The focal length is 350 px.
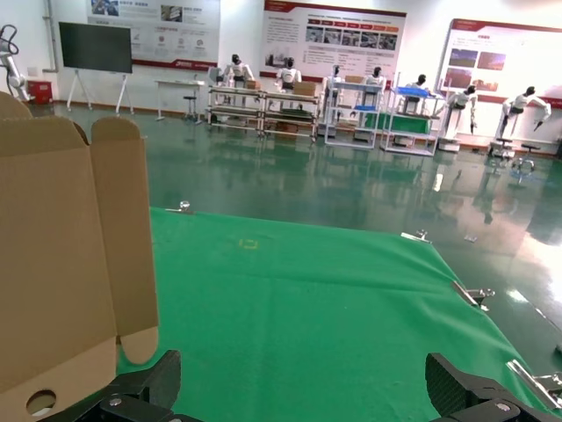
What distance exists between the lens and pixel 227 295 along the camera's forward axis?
549mm

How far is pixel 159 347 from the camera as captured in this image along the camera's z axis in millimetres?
420

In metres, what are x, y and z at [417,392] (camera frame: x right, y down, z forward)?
(0.158, 0.210, 0.399)

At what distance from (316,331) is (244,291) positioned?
0.142 meters

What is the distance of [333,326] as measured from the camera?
503 mm

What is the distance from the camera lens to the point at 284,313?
20.48 inches

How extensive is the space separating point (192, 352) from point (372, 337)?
250 millimetres

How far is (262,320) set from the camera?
0.499 meters

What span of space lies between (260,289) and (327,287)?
12.0 cm

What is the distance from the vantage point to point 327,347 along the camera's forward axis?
18.08 inches

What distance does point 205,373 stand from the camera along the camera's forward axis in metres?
0.391

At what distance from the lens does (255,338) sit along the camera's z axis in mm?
457

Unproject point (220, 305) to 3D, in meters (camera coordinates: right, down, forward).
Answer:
(-0.094, 0.139, 0.520)

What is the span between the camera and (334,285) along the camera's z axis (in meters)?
0.622

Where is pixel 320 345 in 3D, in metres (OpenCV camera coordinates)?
(0.050, 0.178, 0.459)
